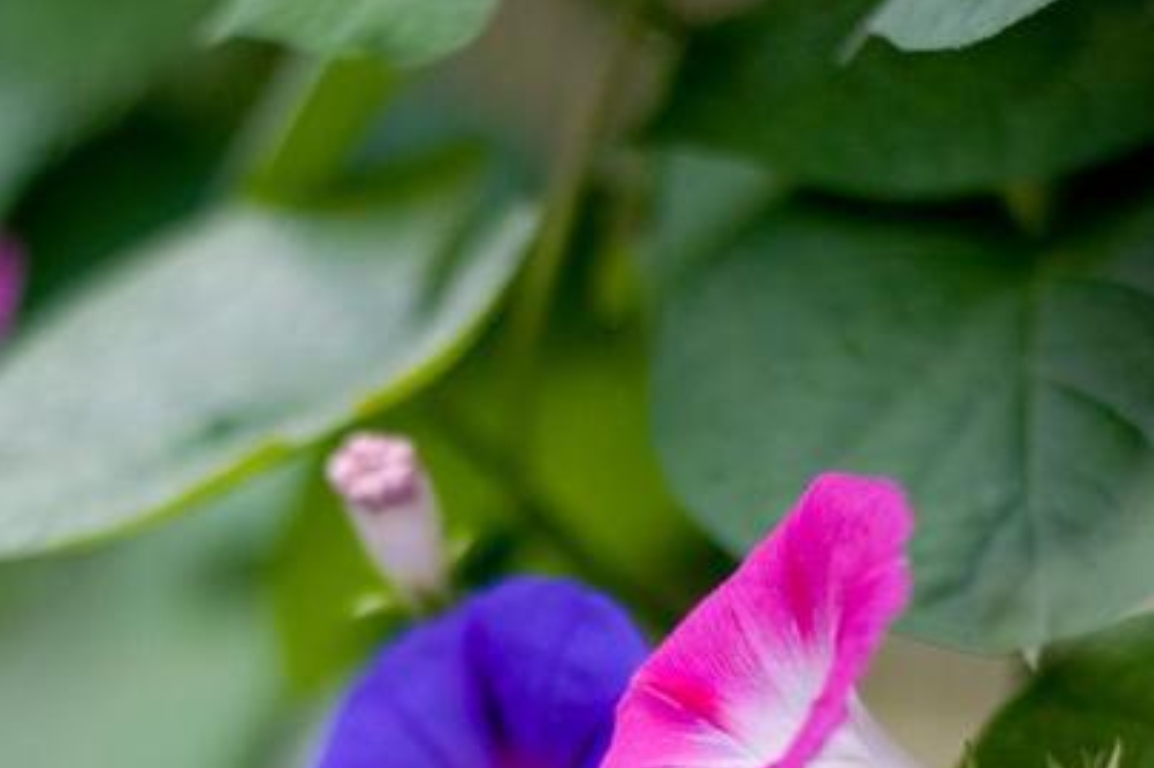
Can you tell if the green leaf at pixel x=201, y=369 is more than 100 centimetres away from the camera?
no

What depth does the camera see the flower bud at pixel x=392, y=512 at (cm)? Use a full sentence.
The distance from the camera to the flower bud at pixel x=392, y=512 comes out to 49.6 centimetres.

how far is the green leaf at pixel x=201, y=369 from the flower trumpet tube at pixel x=764, y=715 in real life
Measure in cm. Use a full sentence.
From the flower trumpet tube at pixel x=764, y=715 to the green leaf at pixel x=201, y=369 it is 15.2 centimetres.

